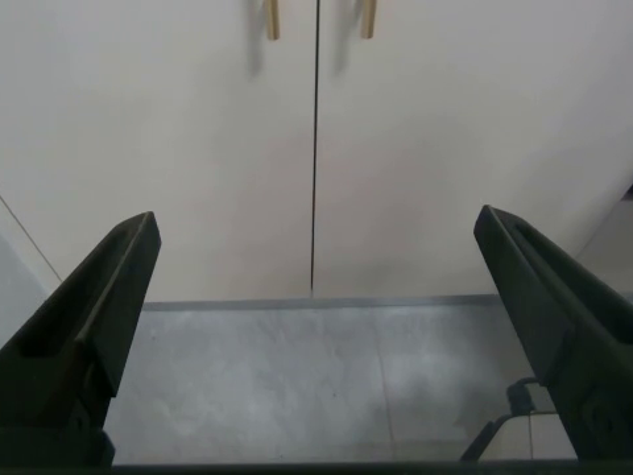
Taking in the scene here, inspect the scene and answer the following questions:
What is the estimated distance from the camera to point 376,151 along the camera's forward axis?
46.2cm

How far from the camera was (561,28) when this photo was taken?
379mm

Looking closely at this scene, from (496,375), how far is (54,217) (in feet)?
2.254

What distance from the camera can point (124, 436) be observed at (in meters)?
0.633

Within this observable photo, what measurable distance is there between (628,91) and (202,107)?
0.410 metres

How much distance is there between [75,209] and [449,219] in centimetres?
45.6

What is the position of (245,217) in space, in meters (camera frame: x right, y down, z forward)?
(-0.086, -0.025, 0.523)

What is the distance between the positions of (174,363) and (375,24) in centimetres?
58.0

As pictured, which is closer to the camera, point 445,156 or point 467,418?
point 445,156

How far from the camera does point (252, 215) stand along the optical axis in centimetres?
52.1

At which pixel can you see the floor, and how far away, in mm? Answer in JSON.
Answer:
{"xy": [302, 383], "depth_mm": 685}

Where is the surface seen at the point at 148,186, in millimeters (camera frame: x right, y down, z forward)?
(-190, -58, 477)

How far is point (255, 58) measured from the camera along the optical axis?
0.376m

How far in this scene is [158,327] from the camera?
731 millimetres

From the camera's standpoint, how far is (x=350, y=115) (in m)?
0.425

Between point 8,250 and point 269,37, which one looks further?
point 8,250

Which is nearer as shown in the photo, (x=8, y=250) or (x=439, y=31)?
(x=439, y=31)

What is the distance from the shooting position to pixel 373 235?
56.3 cm
